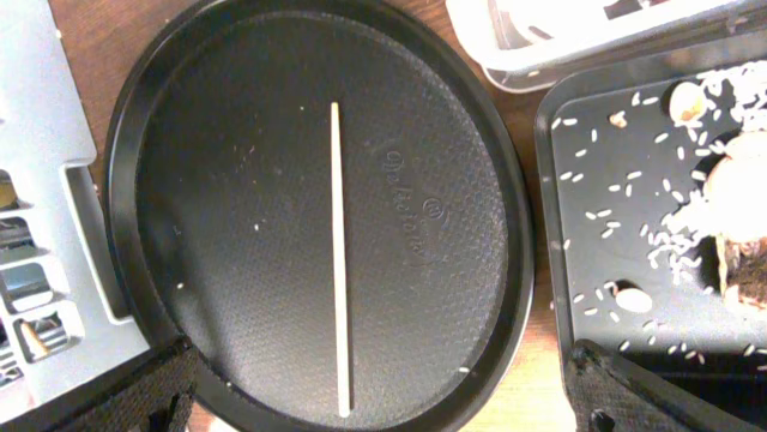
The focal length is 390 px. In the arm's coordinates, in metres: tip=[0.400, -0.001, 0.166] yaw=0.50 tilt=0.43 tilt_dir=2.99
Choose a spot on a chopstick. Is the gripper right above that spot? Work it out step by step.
Chopstick: pixel (337, 179)
Going straight down, the gripper lands at: (471, 228)
Error right in the picture ≈ -0.096 m
Error up in the picture ≈ 0.029 m
Picture right, in the arm's axes = (cos(yaw), sin(yaw)) = (cos(0.50), sin(0.50)) = (0.878, 0.479)
Picture up, in the arm's axes = (-sin(yaw), cos(yaw)) = (-0.479, 0.878)
Move = error right · picture right + error up · picture up = -0.096 · (0.878, 0.479) + 0.029 · (-0.479, 0.878) = (-0.098, -0.021) m
Target = tip + move = (0.400, -0.001) + (-0.098, -0.021) = (0.302, -0.022) m
Distance to move = √((-0.098)² + (-0.021)²) = 0.100 m
Lined up (within 0.02 m)? 0.100 ≥ 0.02, so no
